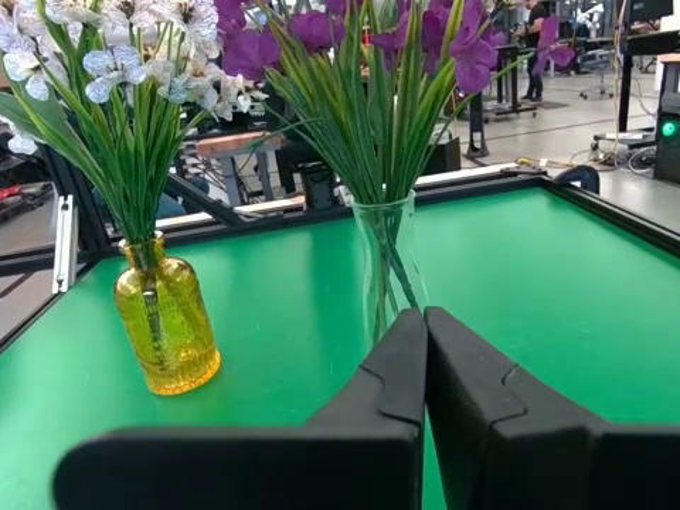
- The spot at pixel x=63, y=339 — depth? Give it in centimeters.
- 50.3 centimeters
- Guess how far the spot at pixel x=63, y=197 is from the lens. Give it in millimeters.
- 711 millimeters
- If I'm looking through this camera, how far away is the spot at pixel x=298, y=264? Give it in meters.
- 0.590 meters
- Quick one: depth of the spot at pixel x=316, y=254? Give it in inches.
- 24.0 inches
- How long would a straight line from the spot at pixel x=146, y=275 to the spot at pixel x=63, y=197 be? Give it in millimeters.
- 443 millimeters
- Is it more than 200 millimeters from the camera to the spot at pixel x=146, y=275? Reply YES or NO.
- YES
